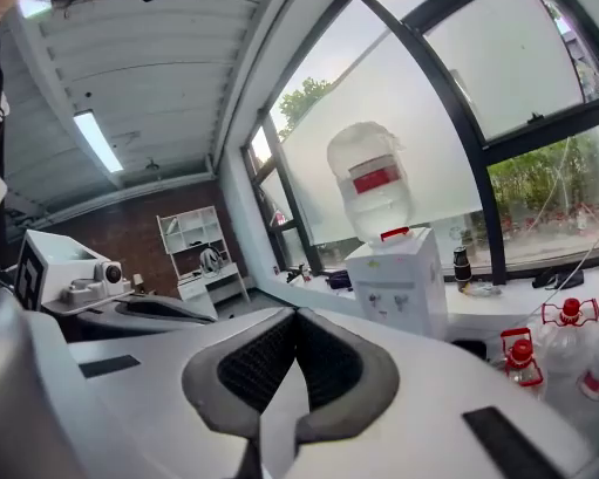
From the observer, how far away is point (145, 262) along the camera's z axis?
252.0cm

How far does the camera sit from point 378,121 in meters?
1.011

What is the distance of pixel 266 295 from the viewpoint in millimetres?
2955

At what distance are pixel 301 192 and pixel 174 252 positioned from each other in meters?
2.391

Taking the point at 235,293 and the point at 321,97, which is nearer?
the point at 321,97

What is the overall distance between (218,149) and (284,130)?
139.1 centimetres

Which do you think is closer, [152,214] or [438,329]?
[438,329]

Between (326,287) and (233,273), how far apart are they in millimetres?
1759

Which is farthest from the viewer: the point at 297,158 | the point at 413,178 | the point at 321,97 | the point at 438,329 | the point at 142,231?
the point at 142,231

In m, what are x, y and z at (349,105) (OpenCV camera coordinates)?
(0.400, -1.022, 1.123)

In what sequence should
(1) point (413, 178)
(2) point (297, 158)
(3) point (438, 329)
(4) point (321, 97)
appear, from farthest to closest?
(2) point (297, 158)
(4) point (321, 97)
(1) point (413, 178)
(3) point (438, 329)

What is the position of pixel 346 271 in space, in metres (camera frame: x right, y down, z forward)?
(0.436, 0.298, 1.625)

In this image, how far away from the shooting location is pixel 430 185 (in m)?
0.907

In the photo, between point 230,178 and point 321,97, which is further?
point 230,178

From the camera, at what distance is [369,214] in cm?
64.7

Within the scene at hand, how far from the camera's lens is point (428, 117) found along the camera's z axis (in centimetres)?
75.3

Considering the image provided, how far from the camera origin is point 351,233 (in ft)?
5.145

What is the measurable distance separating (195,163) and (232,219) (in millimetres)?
1351

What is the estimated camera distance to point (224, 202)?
128.81 inches

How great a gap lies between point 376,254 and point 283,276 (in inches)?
77.33

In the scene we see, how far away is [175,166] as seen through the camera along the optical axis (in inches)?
106.42

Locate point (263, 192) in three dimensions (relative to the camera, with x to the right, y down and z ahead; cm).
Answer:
(-56.1, -72.0, 262.7)

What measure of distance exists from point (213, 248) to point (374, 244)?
2747 mm
